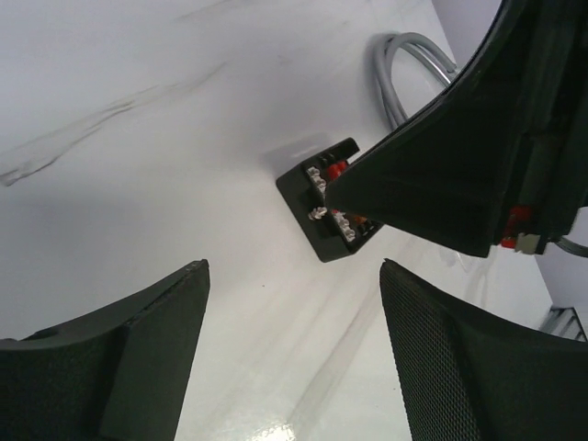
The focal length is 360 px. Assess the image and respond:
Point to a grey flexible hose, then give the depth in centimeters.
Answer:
(388, 84), 43.9 centimeters

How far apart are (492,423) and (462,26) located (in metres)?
0.821

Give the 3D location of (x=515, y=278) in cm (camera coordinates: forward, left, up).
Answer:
(55.4, -34.4, -8.8)

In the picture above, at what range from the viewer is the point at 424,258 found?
0.410 metres

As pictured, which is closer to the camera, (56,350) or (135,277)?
(56,350)

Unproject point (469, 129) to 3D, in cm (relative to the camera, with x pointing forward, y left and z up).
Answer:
(13.8, -6.8, 3.6)

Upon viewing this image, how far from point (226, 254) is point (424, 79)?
0.468 m

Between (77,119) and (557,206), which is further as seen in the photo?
(77,119)

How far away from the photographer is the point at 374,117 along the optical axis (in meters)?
0.435

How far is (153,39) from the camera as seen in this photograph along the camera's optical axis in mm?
272

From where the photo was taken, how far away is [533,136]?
0.409 feet

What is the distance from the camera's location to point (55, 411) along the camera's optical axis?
0.066m

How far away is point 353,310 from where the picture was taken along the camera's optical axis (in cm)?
31.4

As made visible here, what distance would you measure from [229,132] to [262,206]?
0.065m

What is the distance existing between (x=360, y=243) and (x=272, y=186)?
0.088 metres

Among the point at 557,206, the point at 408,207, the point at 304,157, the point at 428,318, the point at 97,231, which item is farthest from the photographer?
the point at 304,157

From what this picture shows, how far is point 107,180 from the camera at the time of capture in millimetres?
220

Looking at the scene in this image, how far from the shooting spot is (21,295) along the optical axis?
7.02 inches
